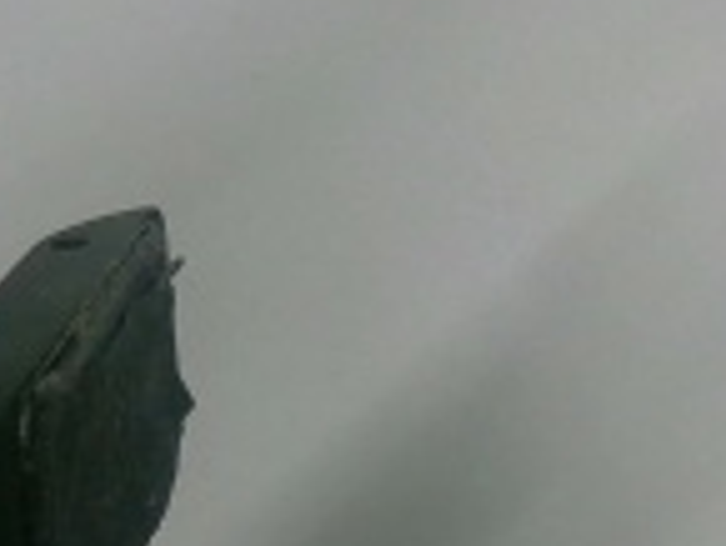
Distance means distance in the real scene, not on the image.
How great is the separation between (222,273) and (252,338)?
0.036 ft

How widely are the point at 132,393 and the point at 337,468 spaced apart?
0.215 ft

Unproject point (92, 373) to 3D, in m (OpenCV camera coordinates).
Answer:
(-0.020, 0.007, 0.082)

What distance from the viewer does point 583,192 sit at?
0.168 metres

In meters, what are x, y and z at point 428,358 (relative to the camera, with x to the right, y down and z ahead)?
(0.010, 0.012, 0.158)

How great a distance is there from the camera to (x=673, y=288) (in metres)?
0.164

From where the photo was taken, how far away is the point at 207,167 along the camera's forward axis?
0.545 feet

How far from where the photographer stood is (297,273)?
0.530 feet

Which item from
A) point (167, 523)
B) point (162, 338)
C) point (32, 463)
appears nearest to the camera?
point (32, 463)

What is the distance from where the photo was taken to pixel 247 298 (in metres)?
0.160

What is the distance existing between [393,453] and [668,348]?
1.75 inches

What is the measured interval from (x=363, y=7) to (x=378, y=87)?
0.047ft

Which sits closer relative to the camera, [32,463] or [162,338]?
[32,463]

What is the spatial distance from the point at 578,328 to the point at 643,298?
1.1 cm

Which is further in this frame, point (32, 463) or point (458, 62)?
point (458, 62)

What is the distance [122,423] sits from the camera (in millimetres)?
88

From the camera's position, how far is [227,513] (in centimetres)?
14.9

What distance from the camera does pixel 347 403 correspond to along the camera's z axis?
15.6 centimetres

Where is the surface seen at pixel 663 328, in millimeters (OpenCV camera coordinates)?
(46, 8, 162)

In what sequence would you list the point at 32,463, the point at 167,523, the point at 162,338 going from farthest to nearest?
the point at 167,523, the point at 162,338, the point at 32,463

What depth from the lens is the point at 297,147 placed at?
16.8cm

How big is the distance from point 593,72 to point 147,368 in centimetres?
10.6

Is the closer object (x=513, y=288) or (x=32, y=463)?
(x=32, y=463)
